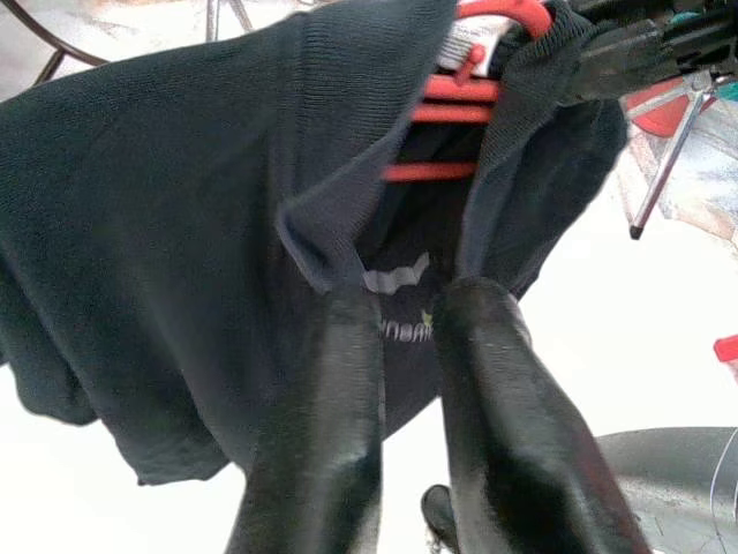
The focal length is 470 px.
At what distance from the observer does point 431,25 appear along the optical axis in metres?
0.130

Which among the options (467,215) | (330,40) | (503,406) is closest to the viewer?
(503,406)

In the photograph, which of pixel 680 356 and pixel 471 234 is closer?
pixel 471 234

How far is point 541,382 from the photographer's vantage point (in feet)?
0.205

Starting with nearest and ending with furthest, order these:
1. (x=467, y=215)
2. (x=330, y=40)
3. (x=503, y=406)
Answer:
(x=503, y=406) → (x=330, y=40) → (x=467, y=215)

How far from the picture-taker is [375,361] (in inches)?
2.73

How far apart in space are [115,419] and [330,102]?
186mm

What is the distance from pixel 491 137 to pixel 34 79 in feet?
3.682

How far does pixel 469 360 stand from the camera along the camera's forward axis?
67 mm

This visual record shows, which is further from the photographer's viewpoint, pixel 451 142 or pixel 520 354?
pixel 451 142

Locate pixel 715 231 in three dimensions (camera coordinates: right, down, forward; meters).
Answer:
(0.812, -0.106, 1.104)

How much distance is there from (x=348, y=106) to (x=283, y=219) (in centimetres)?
3.6

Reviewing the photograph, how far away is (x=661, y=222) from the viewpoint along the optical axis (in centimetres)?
108.6

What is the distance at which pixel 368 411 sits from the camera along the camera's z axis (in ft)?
0.198

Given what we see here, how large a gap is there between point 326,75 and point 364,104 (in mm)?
13

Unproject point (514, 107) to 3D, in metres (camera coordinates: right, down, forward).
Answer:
(0.052, -0.062, 0.173)

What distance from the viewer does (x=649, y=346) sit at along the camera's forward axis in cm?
93.3

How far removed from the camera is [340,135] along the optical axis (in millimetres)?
132

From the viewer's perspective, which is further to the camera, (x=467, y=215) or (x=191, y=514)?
(x=191, y=514)

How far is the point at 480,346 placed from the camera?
0.068 metres

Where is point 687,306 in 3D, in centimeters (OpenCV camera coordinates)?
(66.9, 6.5, 99.0)

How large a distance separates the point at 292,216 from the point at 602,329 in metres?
0.942

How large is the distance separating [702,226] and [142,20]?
4.668 feet
